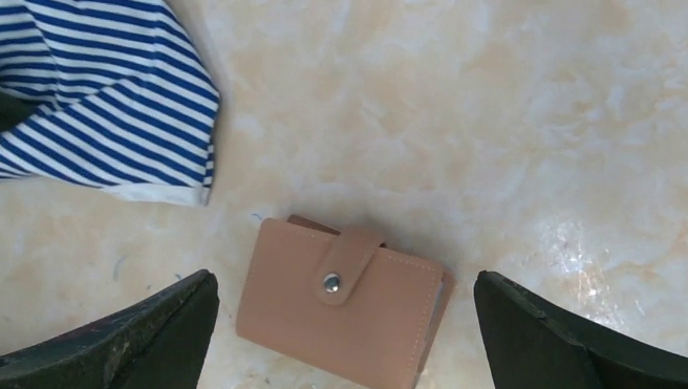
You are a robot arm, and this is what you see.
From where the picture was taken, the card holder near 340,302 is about 238 millimetres away.
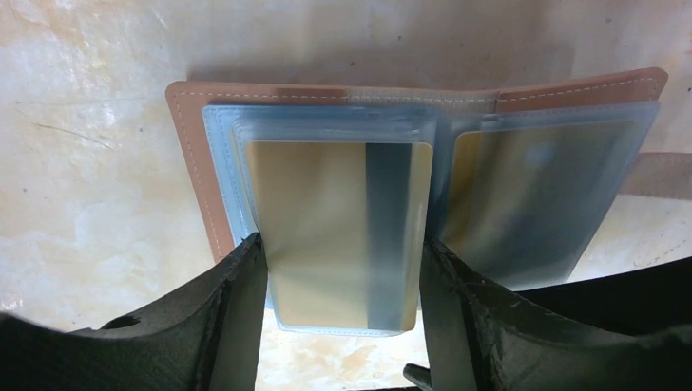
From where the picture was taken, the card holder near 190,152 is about 145 millimetres away.
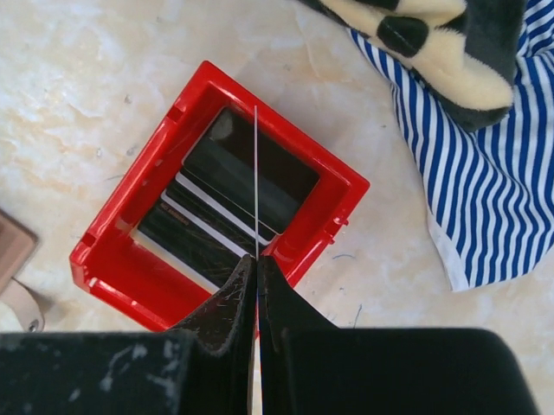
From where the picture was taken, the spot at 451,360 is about 33 millimetres away.
